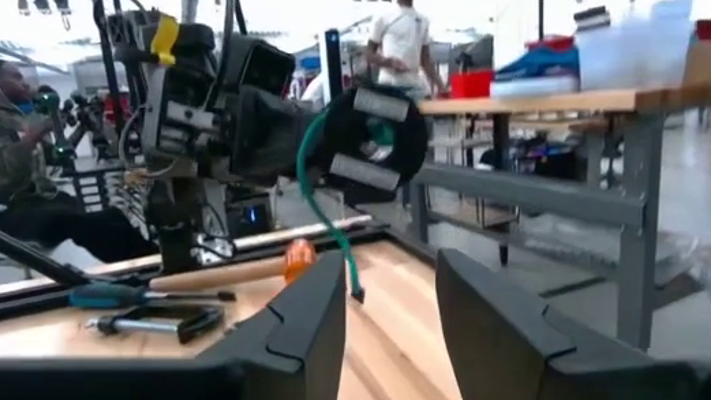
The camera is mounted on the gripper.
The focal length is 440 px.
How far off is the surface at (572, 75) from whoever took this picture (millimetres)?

1328 mm

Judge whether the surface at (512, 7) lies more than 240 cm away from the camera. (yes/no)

yes

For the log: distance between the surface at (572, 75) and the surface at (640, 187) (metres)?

0.379 m

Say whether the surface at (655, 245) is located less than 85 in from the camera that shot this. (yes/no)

yes

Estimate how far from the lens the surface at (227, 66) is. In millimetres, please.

345 mm

